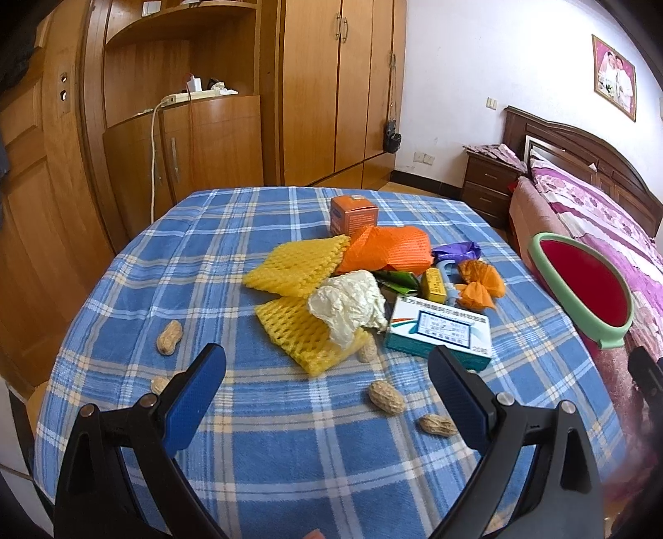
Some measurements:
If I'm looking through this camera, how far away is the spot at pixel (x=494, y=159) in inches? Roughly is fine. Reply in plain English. That's 56 in.
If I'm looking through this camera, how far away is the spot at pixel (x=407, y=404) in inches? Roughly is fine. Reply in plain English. That's 6 in.
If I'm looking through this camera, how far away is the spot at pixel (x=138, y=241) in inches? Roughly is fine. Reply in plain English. That's 11 in.
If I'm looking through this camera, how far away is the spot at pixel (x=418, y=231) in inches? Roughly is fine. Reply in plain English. That's 9 in.
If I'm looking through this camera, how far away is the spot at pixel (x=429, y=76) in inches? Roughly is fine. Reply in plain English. That's 60 in.
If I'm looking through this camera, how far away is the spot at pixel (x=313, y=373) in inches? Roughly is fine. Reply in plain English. That's 6 in.
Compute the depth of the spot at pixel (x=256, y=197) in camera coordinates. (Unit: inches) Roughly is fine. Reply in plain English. It's roughly 16 in from the lens.
